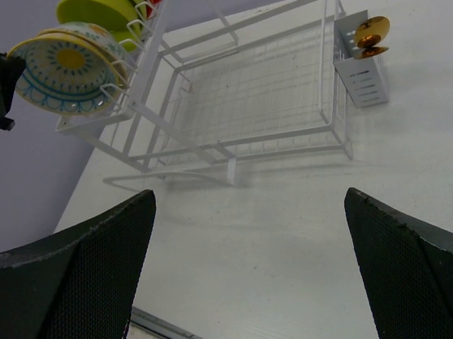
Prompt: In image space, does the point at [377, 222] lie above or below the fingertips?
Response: below

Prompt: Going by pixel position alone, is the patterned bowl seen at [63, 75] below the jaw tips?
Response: no

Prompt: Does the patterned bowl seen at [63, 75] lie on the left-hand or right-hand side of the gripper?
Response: left

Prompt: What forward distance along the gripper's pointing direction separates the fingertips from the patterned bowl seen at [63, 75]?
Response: 26.2 centimeters

